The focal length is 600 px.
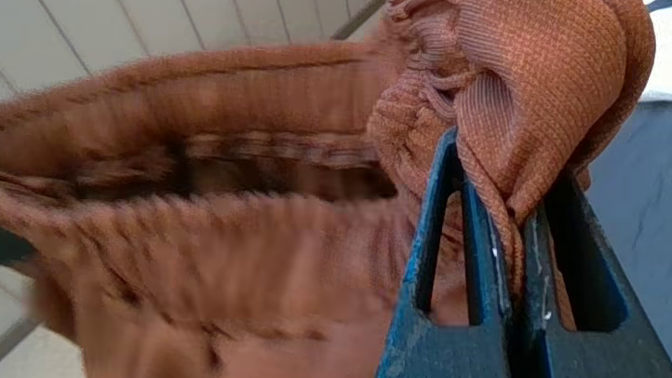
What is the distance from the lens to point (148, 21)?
133.8 centimetres

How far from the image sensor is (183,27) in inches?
55.62

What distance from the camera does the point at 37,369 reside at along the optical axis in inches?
56.74

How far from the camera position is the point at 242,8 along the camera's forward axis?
4.988 ft

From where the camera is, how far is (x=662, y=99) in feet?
2.522

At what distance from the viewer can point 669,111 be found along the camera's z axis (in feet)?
2.489

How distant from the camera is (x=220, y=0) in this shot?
1.454m

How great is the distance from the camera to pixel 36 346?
1474 mm
